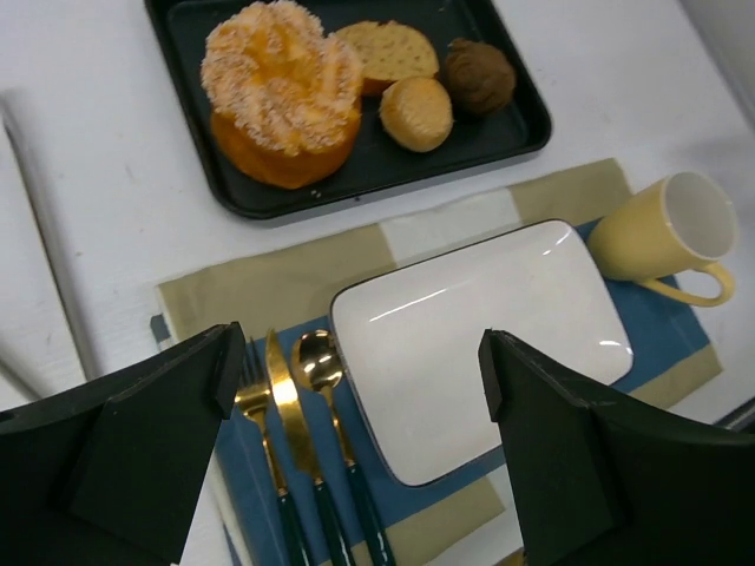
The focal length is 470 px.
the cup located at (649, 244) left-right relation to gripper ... right
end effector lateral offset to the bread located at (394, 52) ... 0.019 metres to the right
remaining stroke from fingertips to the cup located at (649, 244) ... 0.191 metres
